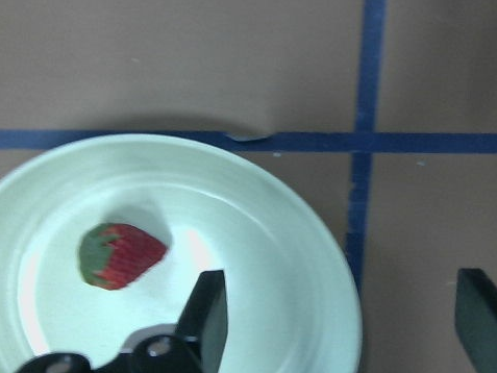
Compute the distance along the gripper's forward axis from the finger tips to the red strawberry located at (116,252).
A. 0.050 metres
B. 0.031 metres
A

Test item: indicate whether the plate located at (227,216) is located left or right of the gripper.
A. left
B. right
A

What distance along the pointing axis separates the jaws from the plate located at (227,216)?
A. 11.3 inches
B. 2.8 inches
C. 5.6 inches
B

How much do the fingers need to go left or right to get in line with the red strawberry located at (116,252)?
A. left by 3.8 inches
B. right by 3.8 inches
A

